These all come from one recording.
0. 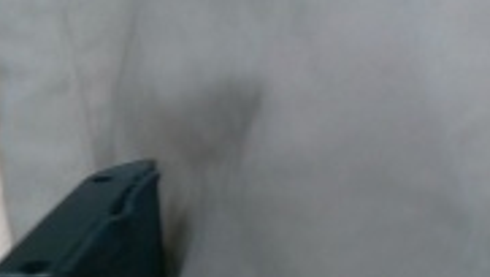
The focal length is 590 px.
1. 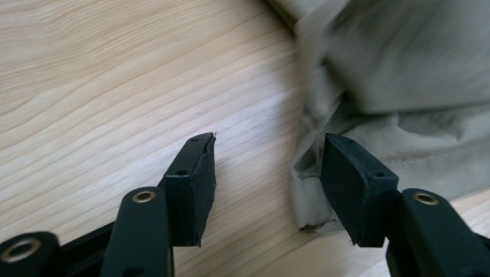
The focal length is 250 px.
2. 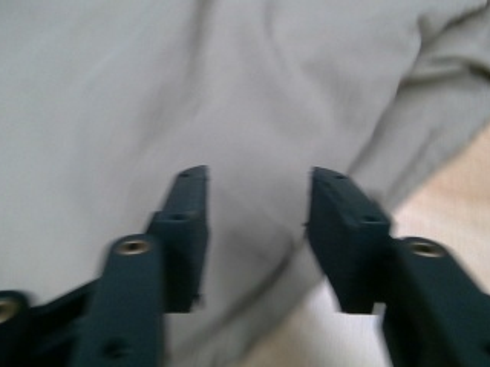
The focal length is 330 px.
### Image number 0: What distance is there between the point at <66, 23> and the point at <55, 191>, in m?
0.05

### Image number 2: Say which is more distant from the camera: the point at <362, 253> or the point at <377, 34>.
point at <377, 34>

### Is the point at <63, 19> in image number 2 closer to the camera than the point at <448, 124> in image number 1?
no

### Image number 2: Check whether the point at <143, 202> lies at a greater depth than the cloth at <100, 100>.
no

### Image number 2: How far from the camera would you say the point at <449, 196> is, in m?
0.14

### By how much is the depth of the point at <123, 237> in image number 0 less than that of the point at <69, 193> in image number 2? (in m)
0.06

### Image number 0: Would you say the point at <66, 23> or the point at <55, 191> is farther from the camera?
point at <66, 23>

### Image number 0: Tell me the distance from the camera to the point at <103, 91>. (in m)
0.14

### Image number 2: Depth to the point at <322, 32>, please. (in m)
0.19

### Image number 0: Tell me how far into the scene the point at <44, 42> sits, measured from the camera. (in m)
0.16

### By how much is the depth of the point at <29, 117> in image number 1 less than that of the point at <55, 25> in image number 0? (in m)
0.04

